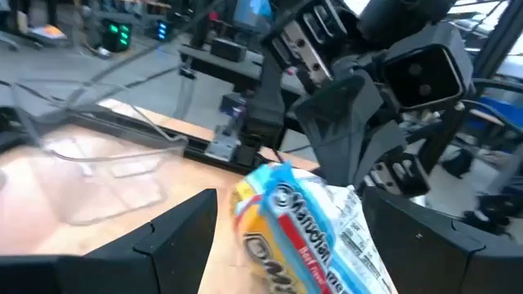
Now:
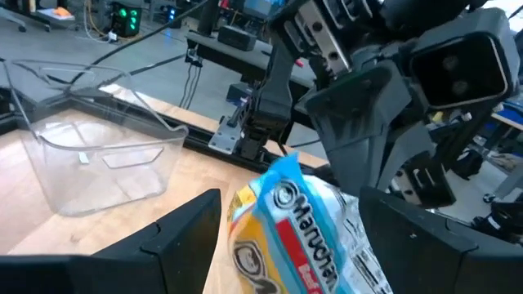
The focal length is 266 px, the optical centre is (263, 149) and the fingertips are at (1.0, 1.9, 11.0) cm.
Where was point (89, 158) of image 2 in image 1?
[93, 169]
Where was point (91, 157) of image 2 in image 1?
[95, 168]
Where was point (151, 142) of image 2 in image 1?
[151, 152]
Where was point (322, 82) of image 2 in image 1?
[307, 89]
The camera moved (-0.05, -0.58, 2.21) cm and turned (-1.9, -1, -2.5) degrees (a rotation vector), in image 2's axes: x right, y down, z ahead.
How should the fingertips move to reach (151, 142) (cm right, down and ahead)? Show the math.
In image 1: (151, 152)
Lens distortion: small
With the camera's turn undone = (151, 152) rotated by (1.9, 1, 2.5) degrees = (157, 138)
Disparity in x = 157 - 151 = 6 px, too small to triangulate
Depth ≈ 32.8 cm
Right of the camera = (x - centre x) × depth / focal length = (151 - 263) × 32.8 / 266 = -13.8 cm
Down from the camera = (y - centre y) × depth / focal length = (142 - 149) × 32.8 / 266 = -0.9 cm
From the fingertips = (right, down, depth) - fingertips = (-13.8, -0.9, 32.8) - (1.0, 1.9, 11.0) = (-14.8, -2.8, 21.8) cm
Between the fingers? no
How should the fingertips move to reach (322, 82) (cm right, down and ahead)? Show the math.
In image 1: (307, 89)
Lens distortion: small
With the camera's turn undone = (307, 89) rotated by (1.9, 1, 2.5) degrees = (315, 82)
Disparity in x = 315 - 322 = -7 px, too small to triangulate
Depth ≈ 17.7 cm
Right of the camera = (x - centre x) × depth / focal length = (322 - 263) × 17.7 / 266 = 3.9 cm
Down from the camera = (y - centre y) × depth / focal length = (82 - 149) × 17.7 / 266 = -4.5 cm
From the fingertips = (right, down, depth) - fingertips = (3.9, -4.5, 17.7) - (1.0, 1.9, 11.0) = (2.9, -6.4, 6.7) cm
Between the fingers? no
